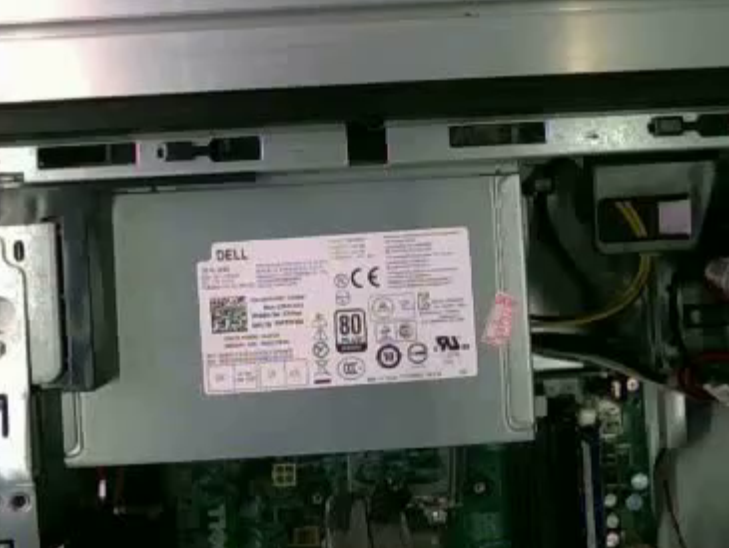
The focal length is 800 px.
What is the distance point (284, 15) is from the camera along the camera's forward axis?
0.38 m

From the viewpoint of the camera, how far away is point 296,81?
1.245ft

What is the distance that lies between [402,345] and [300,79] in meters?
0.20

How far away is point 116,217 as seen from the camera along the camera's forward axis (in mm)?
219

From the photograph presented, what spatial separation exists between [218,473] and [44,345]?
6.86 inches

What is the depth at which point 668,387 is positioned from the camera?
365mm

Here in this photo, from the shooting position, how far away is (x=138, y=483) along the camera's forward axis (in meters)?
0.31

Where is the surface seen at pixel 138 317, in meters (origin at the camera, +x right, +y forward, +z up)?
(-0.064, 0.221, -0.012)

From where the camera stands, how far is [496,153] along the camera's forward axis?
0.718ft

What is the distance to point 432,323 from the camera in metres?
0.23

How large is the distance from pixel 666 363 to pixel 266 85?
0.23 m

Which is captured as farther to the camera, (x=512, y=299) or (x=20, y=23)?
(x=20, y=23)

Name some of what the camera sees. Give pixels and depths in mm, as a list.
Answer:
- power supply (320, 317): 225 mm

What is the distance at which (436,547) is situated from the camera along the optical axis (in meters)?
0.37

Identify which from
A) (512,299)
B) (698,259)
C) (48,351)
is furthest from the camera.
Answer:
(698,259)

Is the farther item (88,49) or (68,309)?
(88,49)

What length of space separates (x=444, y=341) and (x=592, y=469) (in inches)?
6.33

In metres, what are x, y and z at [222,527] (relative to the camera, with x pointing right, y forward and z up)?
(-0.065, 0.367, -0.115)
